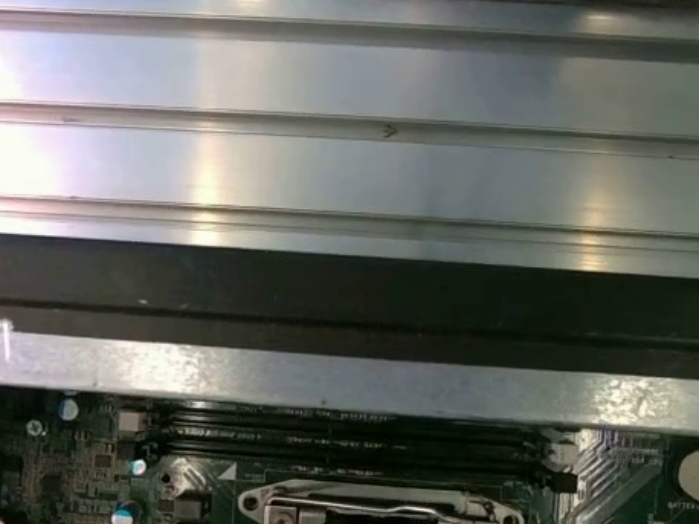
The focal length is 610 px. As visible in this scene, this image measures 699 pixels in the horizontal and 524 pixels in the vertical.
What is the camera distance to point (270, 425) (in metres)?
0.215

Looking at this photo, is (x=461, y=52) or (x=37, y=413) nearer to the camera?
(x=37, y=413)

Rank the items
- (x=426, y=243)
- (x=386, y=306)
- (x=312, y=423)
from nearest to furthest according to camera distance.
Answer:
(x=386, y=306) → (x=312, y=423) → (x=426, y=243)

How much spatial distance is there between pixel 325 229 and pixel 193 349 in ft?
0.589

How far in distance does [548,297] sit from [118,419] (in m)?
0.188

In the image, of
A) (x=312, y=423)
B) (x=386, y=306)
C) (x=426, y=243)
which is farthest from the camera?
(x=426, y=243)

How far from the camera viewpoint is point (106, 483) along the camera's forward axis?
0.704ft

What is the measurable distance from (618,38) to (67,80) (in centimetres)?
23.1

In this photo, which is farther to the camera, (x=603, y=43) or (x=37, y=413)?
(x=603, y=43)

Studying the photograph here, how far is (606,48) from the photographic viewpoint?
259 millimetres

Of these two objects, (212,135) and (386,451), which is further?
(212,135)

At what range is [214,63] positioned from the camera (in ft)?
0.851

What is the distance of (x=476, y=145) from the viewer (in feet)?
0.837

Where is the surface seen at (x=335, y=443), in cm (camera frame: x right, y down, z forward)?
(-0.5, 6.6, 21.4)

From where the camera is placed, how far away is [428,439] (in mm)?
214

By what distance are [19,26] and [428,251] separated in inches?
7.78

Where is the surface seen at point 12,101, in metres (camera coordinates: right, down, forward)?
(-0.142, -0.067, 0.256)

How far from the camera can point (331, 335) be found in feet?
0.237

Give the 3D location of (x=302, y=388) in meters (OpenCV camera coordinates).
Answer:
(-0.006, 0.015, 0.072)

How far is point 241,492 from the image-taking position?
214 millimetres

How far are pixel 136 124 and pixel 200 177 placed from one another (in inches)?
1.42

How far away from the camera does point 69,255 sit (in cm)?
7.3

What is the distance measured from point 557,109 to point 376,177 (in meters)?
0.080
